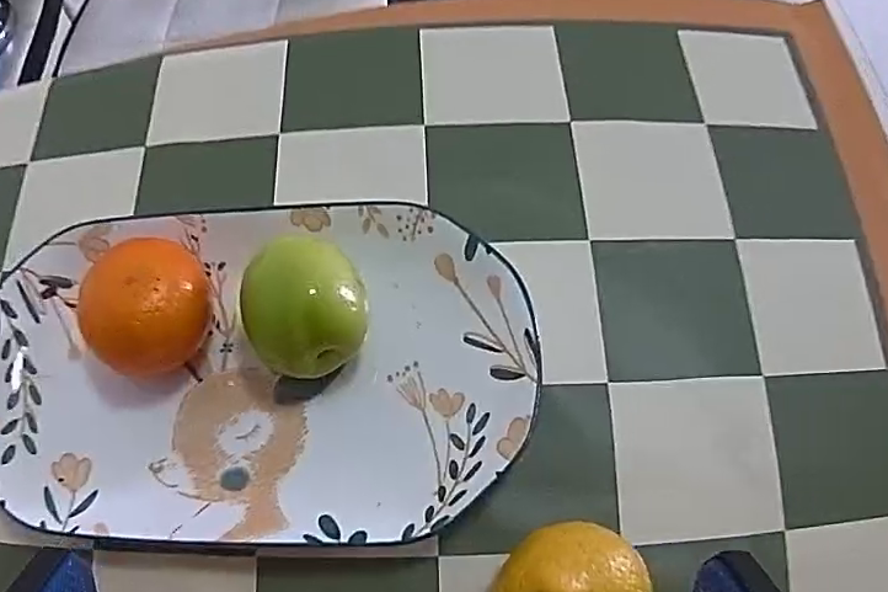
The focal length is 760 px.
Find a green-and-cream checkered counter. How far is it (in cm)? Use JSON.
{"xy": [704, 293], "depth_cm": 35.4}
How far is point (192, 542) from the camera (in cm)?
30.0
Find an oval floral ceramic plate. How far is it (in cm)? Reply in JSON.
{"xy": [455, 393], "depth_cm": 33.5}
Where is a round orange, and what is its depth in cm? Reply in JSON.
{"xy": [142, 308], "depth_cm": 31.2}
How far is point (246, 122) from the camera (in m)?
0.412
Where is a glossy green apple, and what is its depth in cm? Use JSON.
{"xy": [306, 303], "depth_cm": 30.6}
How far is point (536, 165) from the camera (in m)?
0.387
